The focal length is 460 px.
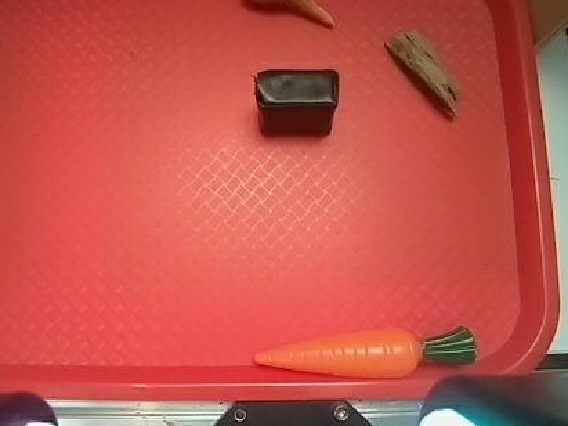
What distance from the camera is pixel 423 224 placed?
32.2cm

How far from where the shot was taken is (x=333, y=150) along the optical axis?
12.80 inches

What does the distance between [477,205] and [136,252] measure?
23.6 cm

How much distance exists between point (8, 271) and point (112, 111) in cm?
13.2

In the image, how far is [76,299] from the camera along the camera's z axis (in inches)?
11.31

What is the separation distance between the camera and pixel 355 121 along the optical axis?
0.33 metres

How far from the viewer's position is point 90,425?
280 mm

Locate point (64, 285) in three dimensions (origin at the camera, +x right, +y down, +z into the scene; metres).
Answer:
(-0.147, 0.047, 0.288)

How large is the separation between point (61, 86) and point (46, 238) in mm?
110

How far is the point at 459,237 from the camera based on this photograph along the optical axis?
323mm

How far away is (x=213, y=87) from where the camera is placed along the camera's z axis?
1.066ft

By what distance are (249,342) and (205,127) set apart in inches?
5.88

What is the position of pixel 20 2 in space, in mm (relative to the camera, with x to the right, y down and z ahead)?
(-195, -160, 323)

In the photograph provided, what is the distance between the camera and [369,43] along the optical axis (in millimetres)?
342

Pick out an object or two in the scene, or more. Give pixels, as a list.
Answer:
- wood chip (423,69)
- toy carrot (361,354)
- black block (295,100)
